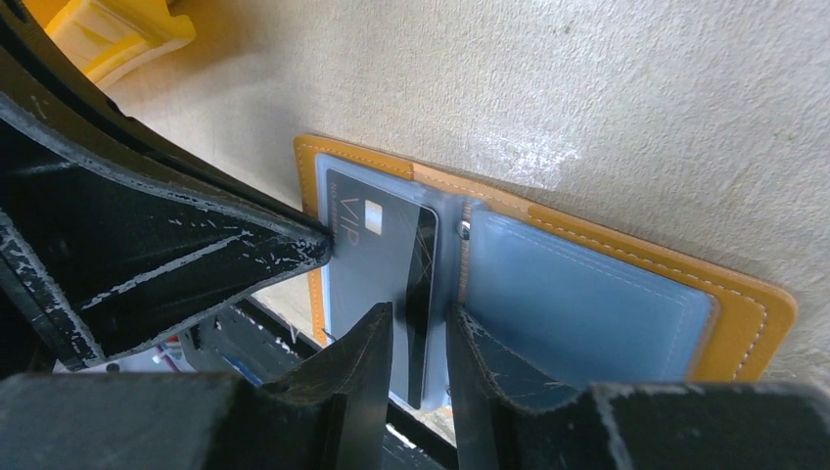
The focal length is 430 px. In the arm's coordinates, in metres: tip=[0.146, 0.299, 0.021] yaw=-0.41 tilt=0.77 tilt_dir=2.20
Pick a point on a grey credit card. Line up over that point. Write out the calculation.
Grey credit card: pixel (382, 225)
Spot straight below the gripper: (419, 315)
Gap right in the picture ≈ -0.017 m
Gap up in the picture ≈ 0.029 m
Picture right, in the arm's axes = (cos(yaw), sin(yaw)) = (cos(-0.41), sin(-0.41)) = (0.917, -0.399)
Picture up, in the arm's axes = (-sin(yaw), cos(yaw)) = (0.399, 0.917)
Move = gap right × picture right + gap up × picture up = -0.017 × (0.917, -0.399) + 0.029 × (0.399, 0.917) = (-0.004, 0.033) m
Target = tip + move = (0.146, 0.299) + (-0.004, 0.033) = (0.142, 0.332) m
Length of the move = √((-0.004)² + 0.033²) = 0.033 m
Lined up already (within 0.02 m)? 0.033 ≥ 0.02, so no
